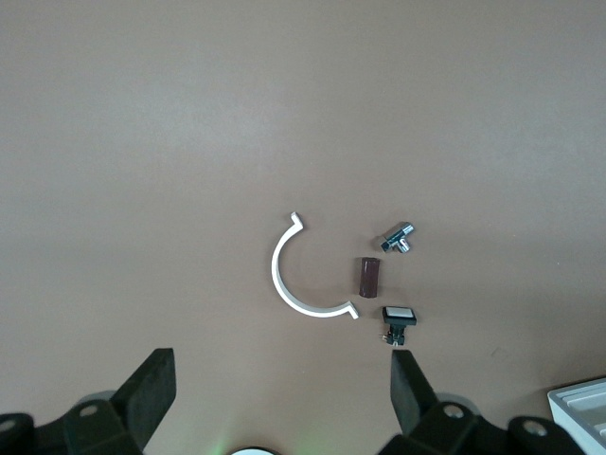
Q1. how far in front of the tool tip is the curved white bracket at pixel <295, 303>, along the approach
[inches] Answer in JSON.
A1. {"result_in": 17.1}

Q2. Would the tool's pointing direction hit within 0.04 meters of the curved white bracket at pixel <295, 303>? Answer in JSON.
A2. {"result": false}

